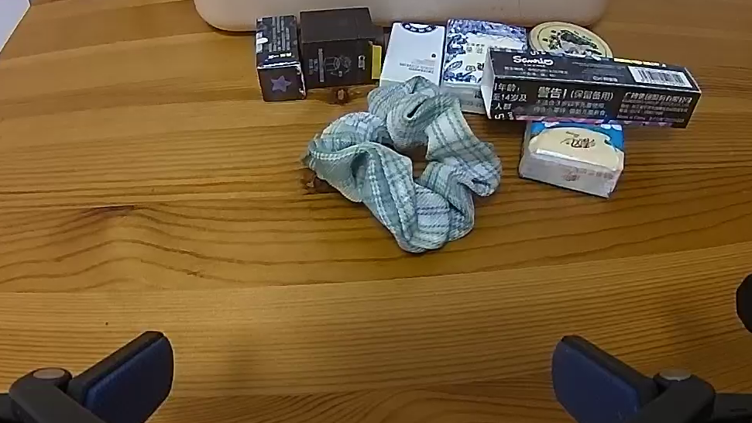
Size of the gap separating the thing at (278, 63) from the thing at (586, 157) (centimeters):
12.0
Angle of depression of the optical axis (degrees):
51
